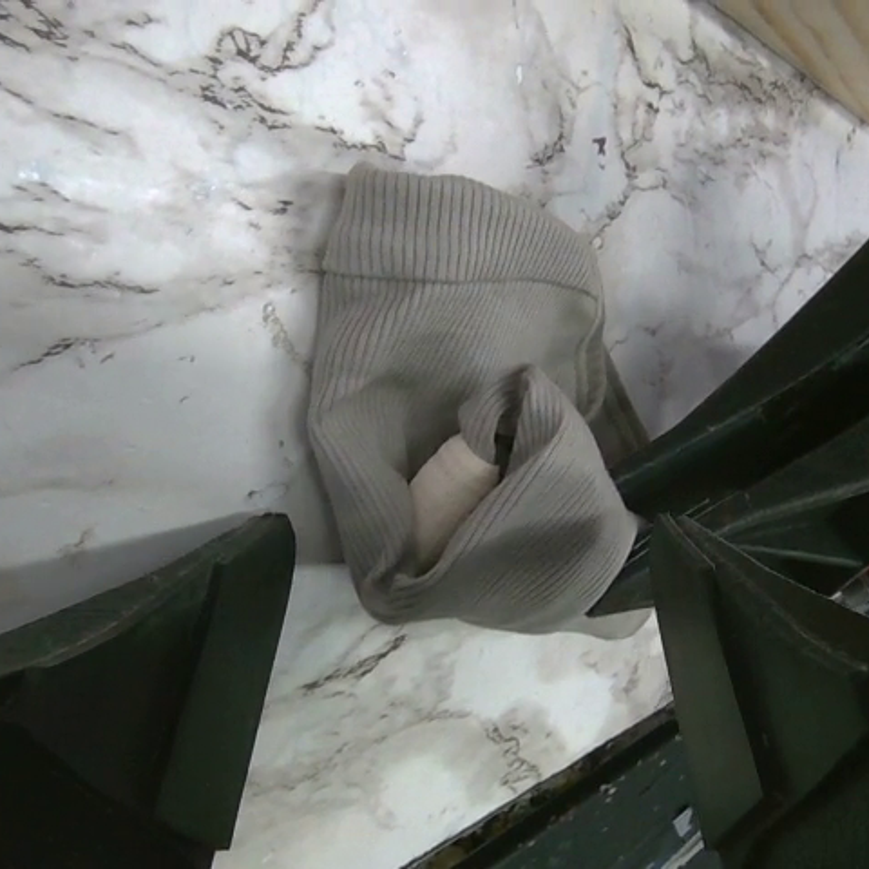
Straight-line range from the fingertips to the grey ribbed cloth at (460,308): 0.05m.
